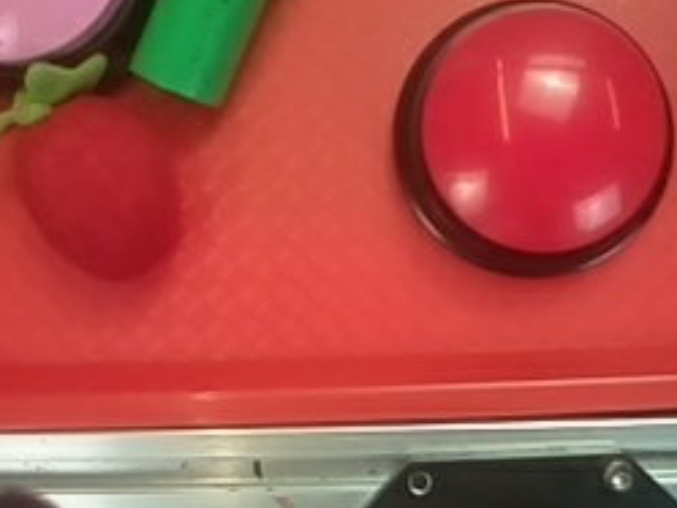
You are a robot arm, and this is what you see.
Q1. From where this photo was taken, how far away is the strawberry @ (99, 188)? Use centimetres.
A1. 24.4 cm

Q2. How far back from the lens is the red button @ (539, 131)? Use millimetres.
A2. 254 mm

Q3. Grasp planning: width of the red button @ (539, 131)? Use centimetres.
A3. 8.2 cm

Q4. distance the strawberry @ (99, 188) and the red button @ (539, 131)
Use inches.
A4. 4.8 in

